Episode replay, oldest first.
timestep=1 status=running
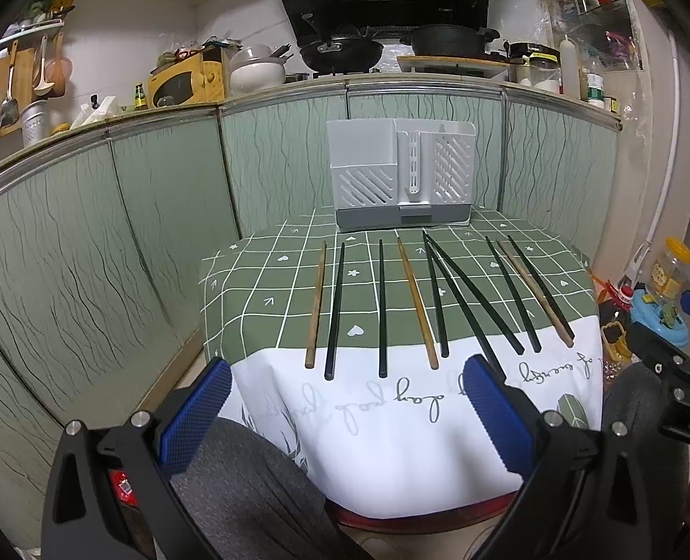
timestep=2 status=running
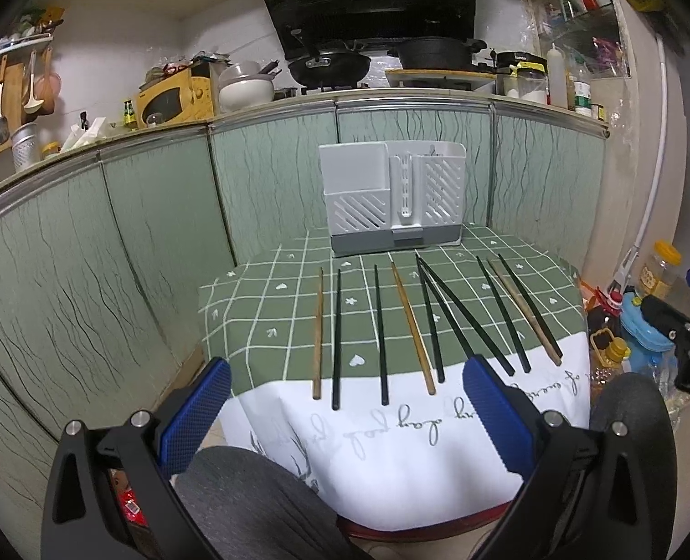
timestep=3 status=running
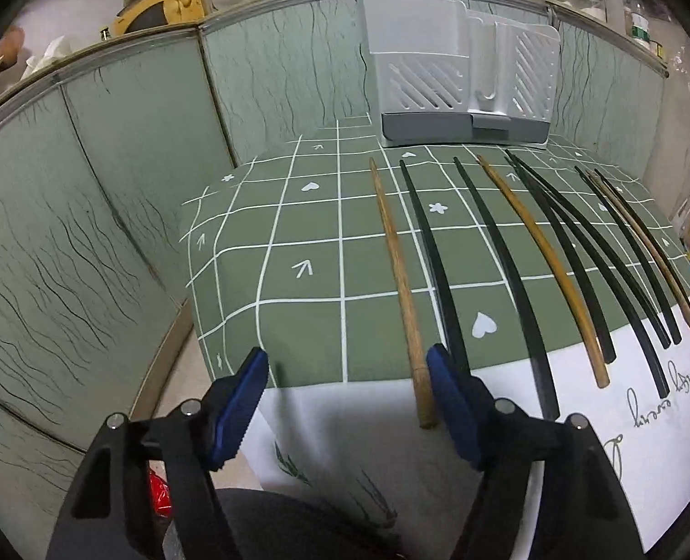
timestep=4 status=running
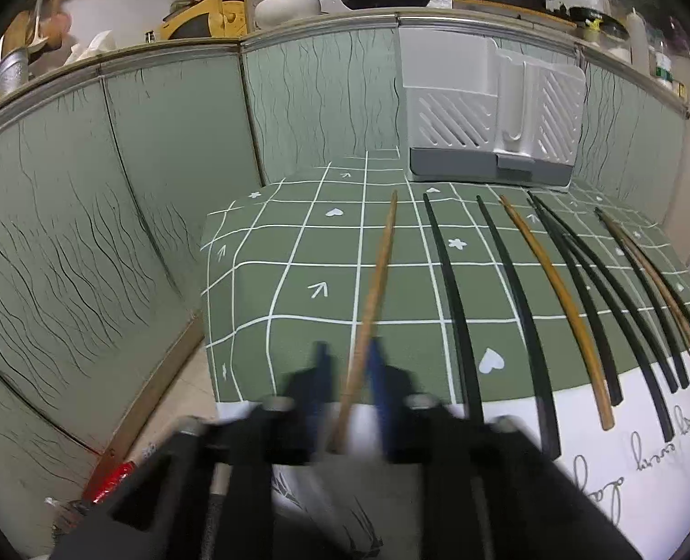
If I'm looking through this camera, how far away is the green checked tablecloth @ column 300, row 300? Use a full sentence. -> In camera coordinates, the green checked tablecloth @ column 300, row 300 has a depth of 16.7 centimeters.
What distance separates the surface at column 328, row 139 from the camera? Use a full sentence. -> Along the camera's viewing axis, the surface at column 328, row 139 is 70.1 centimeters out.
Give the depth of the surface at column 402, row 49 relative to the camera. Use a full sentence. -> The surface at column 402, row 49 sits 22.0 centimeters from the camera.
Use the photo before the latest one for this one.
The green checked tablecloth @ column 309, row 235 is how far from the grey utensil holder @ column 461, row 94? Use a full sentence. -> A string stretched from the grey utensil holder @ column 461, row 94 to the green checked tablecloth @ column 309, row 235 would measure 23.4 centimeters.
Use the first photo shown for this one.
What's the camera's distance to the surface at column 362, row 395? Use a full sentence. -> Looking through the camera, the surface at column 362, row 395 is about 20.1 centimeters away.
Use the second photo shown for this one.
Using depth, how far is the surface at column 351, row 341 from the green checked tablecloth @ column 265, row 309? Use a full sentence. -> A string stretched from the surface at column 351, row 341 to the green checked tablecloth @ column 265, row 309 would measure 13.1 centimeters.
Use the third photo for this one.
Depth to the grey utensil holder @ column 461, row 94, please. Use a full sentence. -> The distance from the camera to the grey utensil holder @ column 461, row 94 comes out to 23.8 centimeters.
